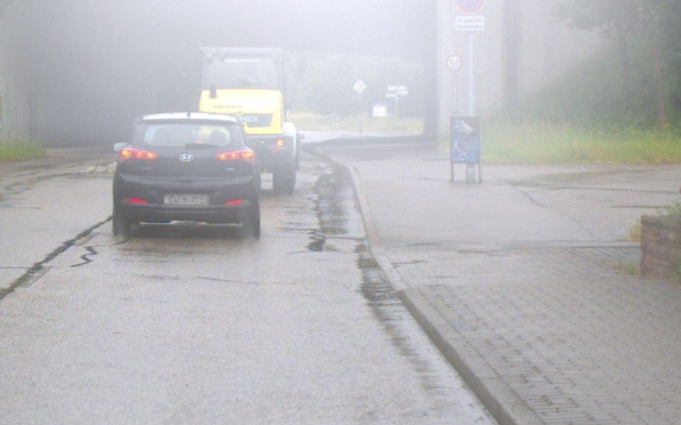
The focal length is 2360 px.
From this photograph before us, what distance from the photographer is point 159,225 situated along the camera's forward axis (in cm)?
2655

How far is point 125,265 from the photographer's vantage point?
21.4 meters

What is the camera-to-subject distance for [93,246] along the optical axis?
80.6 feet

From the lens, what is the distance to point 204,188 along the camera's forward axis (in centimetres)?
2649

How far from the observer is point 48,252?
23016mm

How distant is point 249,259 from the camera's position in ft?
74.9

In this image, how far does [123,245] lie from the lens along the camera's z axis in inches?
971
